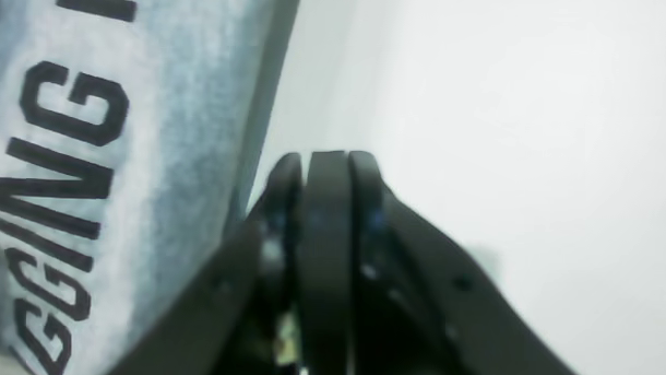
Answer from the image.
**How far into the scene is pixel (173, 98), counting from the camera? Tell me briefly.**
17.2 cm from the camera.

**Find the distance between pixel (484, 227) and the camera. Tell me briefly.**
About 17.8 cm.

**For this image, determine the depth of pixel (412, 119). Tell me briefly.**
Looks like 18.1 cm.

**From where this photo was taken, how far away is pixel (49, 199)? Tell me briefly.**
18.7 cm.

